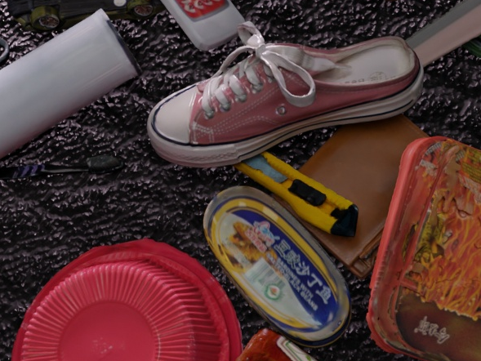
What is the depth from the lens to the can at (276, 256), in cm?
60.9
